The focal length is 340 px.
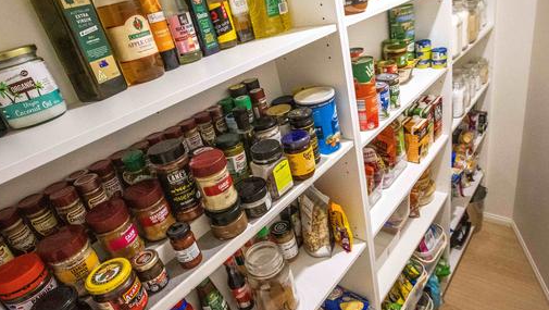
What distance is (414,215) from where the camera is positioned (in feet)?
5.26

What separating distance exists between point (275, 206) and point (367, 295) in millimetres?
668

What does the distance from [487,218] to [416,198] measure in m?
1.38

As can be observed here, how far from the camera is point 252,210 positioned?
0.73 m

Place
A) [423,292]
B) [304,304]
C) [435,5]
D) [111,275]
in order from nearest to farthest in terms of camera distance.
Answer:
[111,275] → [304,304] → [435,5] → [423,292]

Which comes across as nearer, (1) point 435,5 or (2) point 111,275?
(2) point 111,275

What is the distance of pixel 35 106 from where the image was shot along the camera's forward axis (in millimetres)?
529

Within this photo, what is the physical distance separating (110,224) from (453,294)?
2.10 m

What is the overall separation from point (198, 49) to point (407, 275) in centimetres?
135

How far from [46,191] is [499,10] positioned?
2287mm

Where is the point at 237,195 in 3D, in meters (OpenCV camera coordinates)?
(-0.07, 0.08, 0.71)

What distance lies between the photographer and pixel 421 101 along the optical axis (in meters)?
1.47

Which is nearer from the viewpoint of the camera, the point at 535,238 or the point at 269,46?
the point at 269,46

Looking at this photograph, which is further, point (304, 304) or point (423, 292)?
point (423, 292)

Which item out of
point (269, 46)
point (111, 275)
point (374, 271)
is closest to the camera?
point (111, 275)

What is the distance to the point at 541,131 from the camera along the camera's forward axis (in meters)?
1.76

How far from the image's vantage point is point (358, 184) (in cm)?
101

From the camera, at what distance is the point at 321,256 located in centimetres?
108

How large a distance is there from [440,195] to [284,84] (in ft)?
3.78

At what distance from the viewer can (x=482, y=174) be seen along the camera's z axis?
2312 millimetres

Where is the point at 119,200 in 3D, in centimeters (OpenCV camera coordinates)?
(-27, 8, 63)

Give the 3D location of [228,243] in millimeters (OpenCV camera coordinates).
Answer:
(-89, 176, 695)

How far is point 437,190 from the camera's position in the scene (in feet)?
5.76
